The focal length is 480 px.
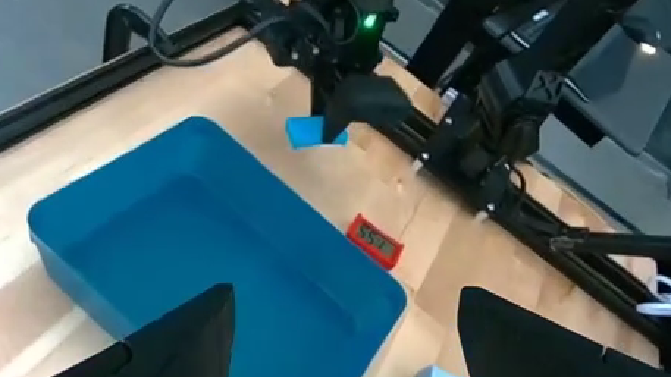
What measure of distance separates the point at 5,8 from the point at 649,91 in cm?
193.2

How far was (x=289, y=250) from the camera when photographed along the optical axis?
1.499 ft

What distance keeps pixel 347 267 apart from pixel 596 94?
2.222 feet

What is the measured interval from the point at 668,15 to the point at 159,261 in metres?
3.595

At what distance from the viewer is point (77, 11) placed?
5.754ft

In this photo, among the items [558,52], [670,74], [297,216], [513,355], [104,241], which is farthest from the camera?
[670,74]

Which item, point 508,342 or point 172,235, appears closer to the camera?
point 508,342

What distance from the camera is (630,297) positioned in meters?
0.657

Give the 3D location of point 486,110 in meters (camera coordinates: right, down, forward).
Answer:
(0.181, -0.092, 0.595)

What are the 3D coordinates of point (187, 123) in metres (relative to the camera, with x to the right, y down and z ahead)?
(-0.134, -0.058, 0.425)

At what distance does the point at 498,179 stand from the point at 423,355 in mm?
277

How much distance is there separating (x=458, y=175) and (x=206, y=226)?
34.9 cm

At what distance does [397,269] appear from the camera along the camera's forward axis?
522mm

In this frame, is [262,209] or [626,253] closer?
[262,209]

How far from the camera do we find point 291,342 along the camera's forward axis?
411mm

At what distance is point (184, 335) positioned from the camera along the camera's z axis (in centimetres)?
7.4

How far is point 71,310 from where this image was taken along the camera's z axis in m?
0.342

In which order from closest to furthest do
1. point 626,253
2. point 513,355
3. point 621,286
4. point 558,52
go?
point 513,355
point 558,52
point 626,253
point 621,286

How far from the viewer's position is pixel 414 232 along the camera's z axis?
1.867 ft

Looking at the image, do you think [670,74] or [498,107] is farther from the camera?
[670,74]

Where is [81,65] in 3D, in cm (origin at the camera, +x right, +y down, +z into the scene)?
(-87.9, -42.6, 160.8)

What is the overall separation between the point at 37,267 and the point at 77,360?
0.082 m

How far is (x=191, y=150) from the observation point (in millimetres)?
446
